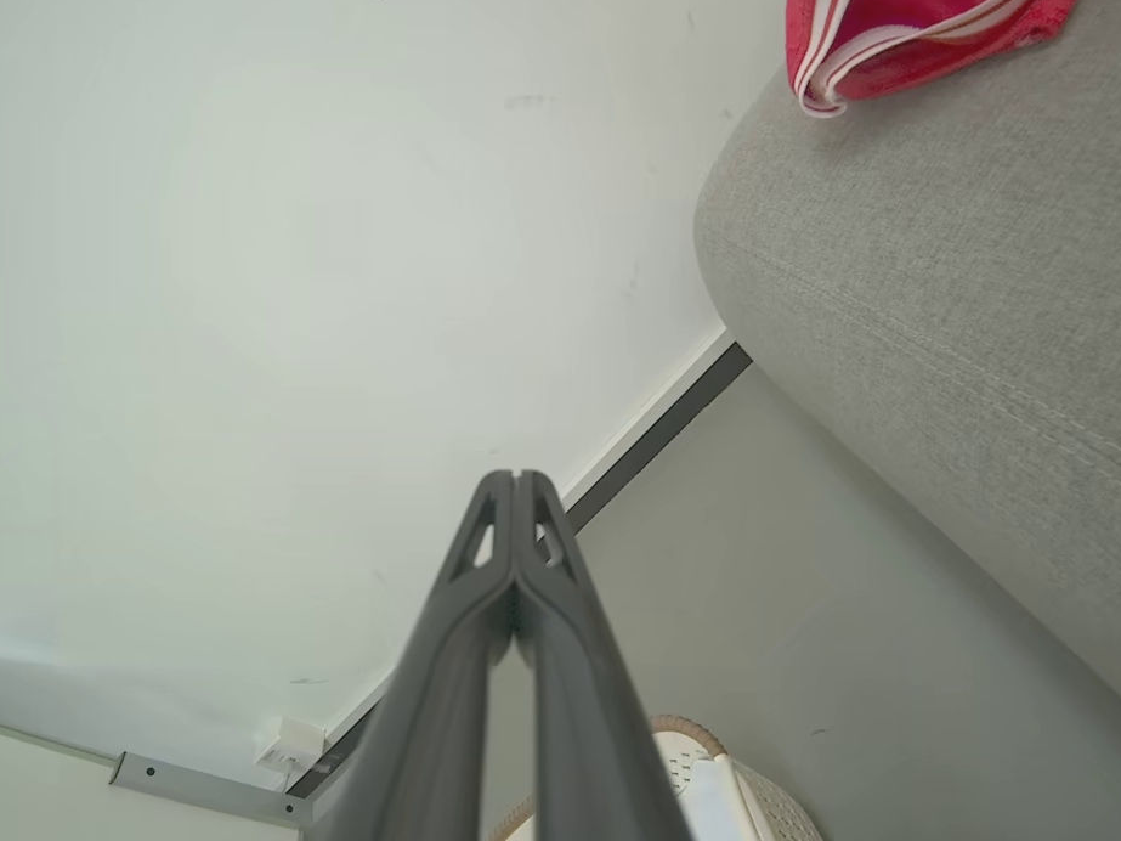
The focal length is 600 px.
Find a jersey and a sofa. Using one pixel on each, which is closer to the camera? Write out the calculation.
Jersey: at (913, 21), depth ≈ 22.7 cm
Sofa: at (1058, 331), depth ≈ 18.3 cm
Comparison: 18.3 < 22.7
Closer to the camera: sofa
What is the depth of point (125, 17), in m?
0.52
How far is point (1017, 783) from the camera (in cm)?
38.3
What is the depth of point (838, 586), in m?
0.55
